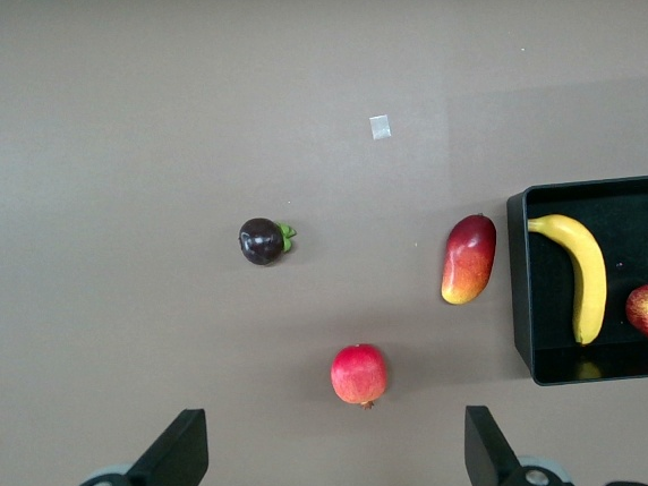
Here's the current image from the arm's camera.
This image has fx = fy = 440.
Operator: In a 1x2 grid whose cells are indexed by decreasing x, which cell contains the banana at <562, 229>, column 1 or column 0?
Robot: column 0
Operator: If the image were mistakenly rotated 180 degrees, which side of centre would the mango-like fruit at <471, 238> land on, right or left?
Robot: left
